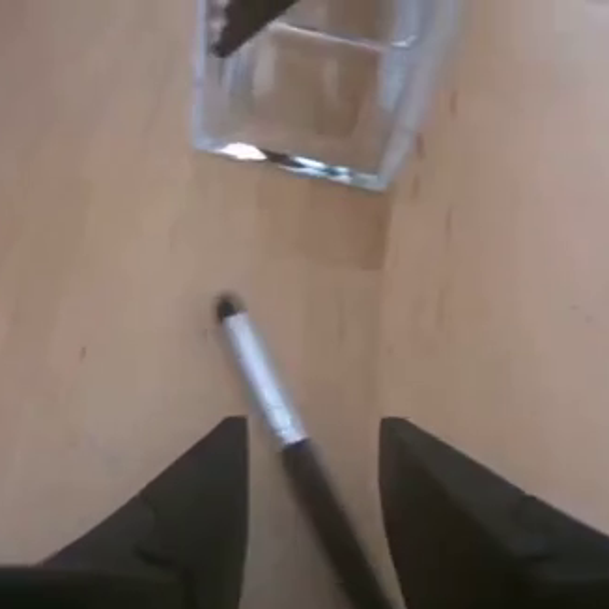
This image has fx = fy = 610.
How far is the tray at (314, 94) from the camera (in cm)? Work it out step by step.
Physical size ≈ 7.1 cm
Edges: (193, 95), (428, 95)
Apparent size = 428 − 193 = 235 px
Depth = focal length × physical size / apparent size = 610 × 7.1 / 235 = 18.4 cm
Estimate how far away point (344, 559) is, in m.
0.113
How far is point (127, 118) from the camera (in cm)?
16.5
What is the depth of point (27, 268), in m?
0.138
